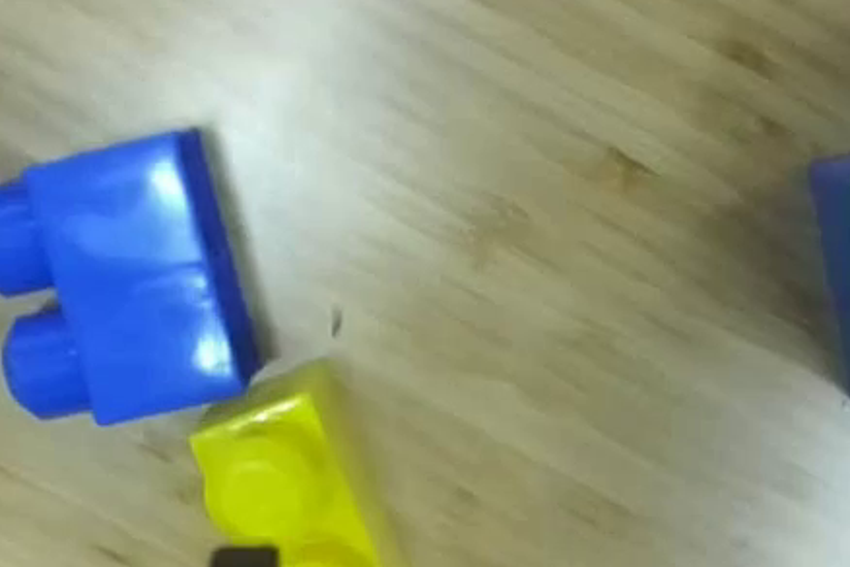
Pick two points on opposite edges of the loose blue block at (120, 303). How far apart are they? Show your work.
True span ≈ 6.4 cm
Edges: (78, 154), (152, 416)
Span in pixels = sqrt((152 - 78)^2 + (416 - 154)^2) = 272 px
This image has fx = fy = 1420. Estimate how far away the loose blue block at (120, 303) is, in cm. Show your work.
Depth = focal length * true span / span in pixels = 1420 * 6.4 / 272 = 33.4 cm
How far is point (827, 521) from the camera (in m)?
0.378
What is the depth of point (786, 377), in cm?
36.8
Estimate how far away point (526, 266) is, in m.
0.363
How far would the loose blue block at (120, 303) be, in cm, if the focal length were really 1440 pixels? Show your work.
Depth = focal length * true span / span in pixels = 1440 * 6.4 / 272 = 33.9 cm
